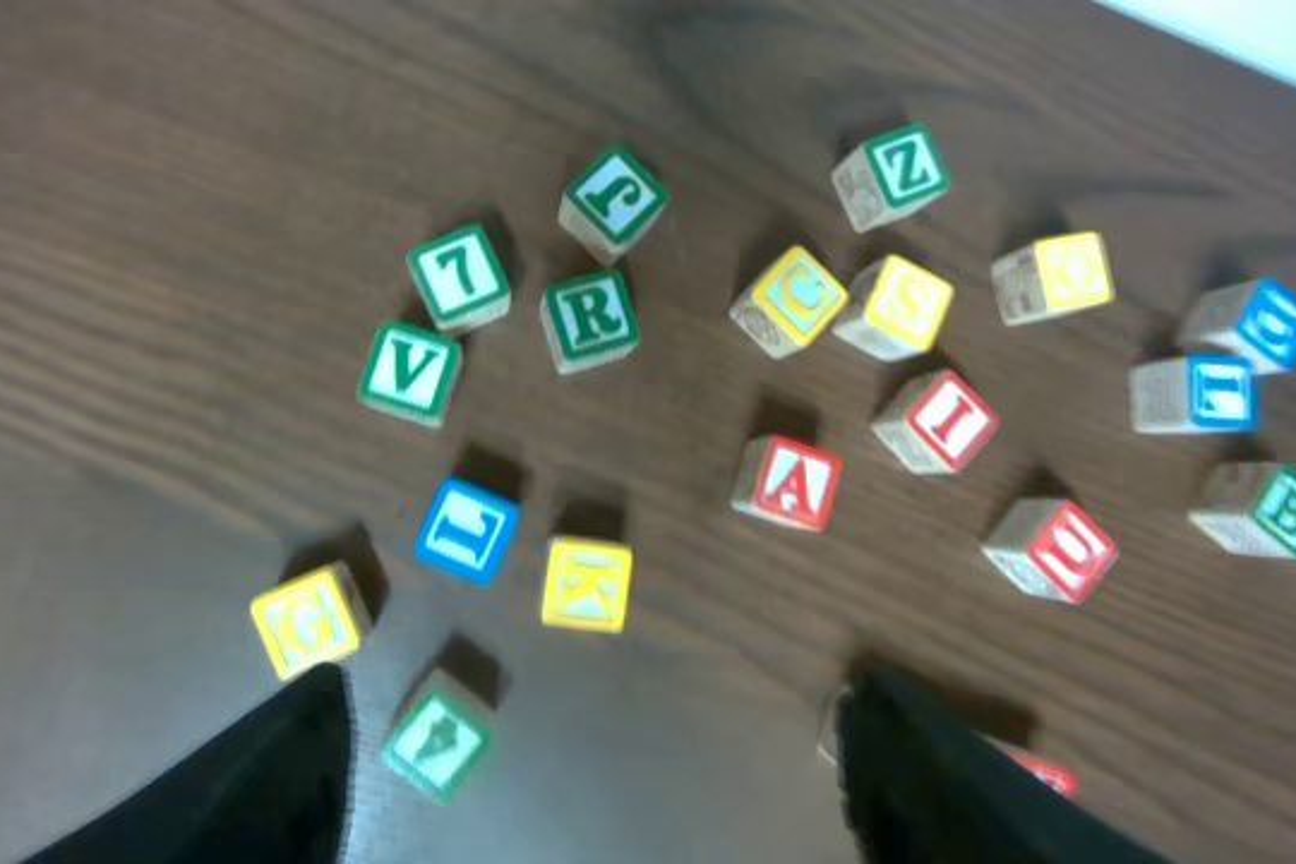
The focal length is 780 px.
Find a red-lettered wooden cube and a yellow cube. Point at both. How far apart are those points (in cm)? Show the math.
Red-lettered wooden cube: at (1052, 550), depth ≈ 30.7 cm
Yellow cube: at (589, 577), depth ≈ 28.2 cm
Offset in the image plane ≈ 18.4 cm
Depth offset = 30.7 - 28.2 = 2.5 cm
Distance = √(offset in the image plane² + depth offset²) = √(18.4² + 2.5²) = 18.6 cm
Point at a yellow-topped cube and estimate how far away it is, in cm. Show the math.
Location: (891, 325)
Opposite edges: (871, 354), (915, 266)
Size in the image = √((915 - 871)² + (354 - 266)²) = 98 px
Real size ≈ 3.9 cm
Distance = focal length × real size / size in the image = 780 × 3.9 / 98 = 31.0 cm
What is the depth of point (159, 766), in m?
0.287
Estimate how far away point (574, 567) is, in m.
0.282
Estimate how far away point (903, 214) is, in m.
0.331
